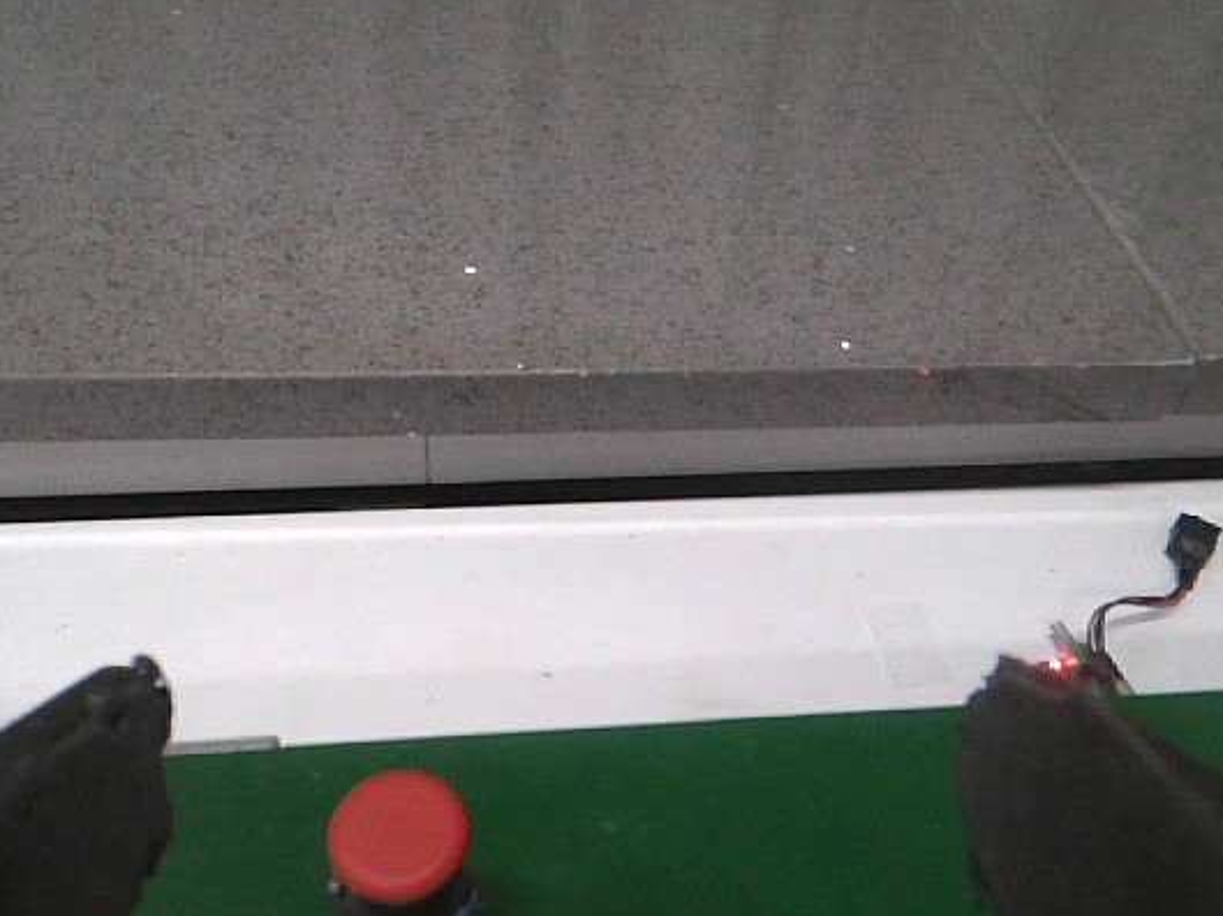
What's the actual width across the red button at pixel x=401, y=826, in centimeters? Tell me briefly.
The red button at pixel x=401, y=826 has a width of 3.7 cm.
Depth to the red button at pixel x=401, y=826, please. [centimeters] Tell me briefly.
Looking through the camera, the red button at pixel x=401, y=826 is about 30.5 cm away.
